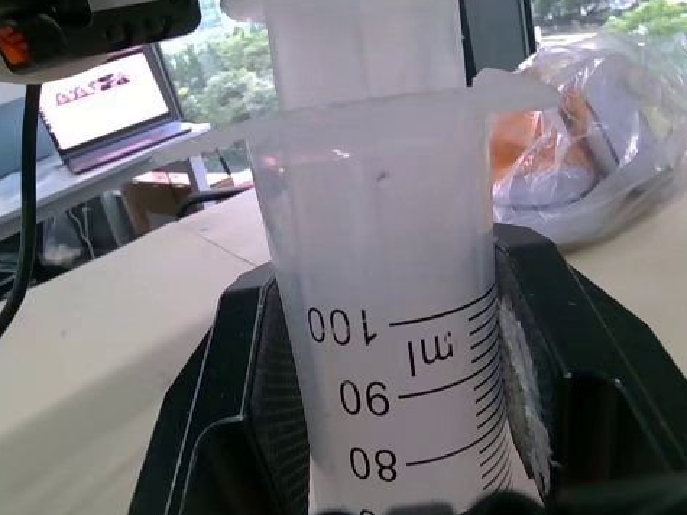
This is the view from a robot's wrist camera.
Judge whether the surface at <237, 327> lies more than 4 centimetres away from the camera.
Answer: yes
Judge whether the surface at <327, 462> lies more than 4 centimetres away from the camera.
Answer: yes
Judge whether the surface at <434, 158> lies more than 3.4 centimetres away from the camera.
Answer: yes
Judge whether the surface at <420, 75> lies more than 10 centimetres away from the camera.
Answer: no
